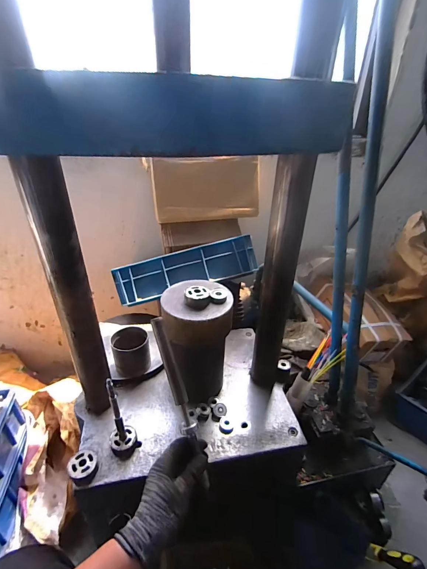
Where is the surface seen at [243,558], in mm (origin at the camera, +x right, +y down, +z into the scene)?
(74, 678, 715)

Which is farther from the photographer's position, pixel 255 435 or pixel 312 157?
pixel 255 435

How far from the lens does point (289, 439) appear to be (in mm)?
604

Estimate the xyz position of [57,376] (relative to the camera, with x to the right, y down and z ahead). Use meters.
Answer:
(-0.666, 0.389, 1.240)

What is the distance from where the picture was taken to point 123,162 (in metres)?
0.933

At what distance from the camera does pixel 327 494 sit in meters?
0.700

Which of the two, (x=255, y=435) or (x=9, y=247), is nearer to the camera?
(x=255, y=435)

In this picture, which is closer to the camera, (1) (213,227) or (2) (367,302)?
(1) (213,227)

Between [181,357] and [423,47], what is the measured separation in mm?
1157

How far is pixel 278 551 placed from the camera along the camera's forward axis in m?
0.704

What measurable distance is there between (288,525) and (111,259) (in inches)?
38.41

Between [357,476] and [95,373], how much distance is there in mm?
689

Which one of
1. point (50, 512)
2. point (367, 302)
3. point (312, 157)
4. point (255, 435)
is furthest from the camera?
point (367, 302)

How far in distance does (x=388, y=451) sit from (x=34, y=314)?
1197 millimetres

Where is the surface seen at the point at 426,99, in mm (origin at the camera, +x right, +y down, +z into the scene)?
(697, -607, 964)

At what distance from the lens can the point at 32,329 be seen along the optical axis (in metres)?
1.159

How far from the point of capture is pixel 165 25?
1.178 feet

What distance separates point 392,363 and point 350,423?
53.2cm

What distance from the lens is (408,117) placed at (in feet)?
3.359

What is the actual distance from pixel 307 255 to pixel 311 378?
2.106 feet

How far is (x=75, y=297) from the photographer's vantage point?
1.654 ft

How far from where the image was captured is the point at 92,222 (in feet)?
3.340

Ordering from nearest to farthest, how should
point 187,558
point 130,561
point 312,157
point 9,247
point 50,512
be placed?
1. point 130,561
2. point 312,157
3. point 187,558
4. point 50,512
5. point 9,247
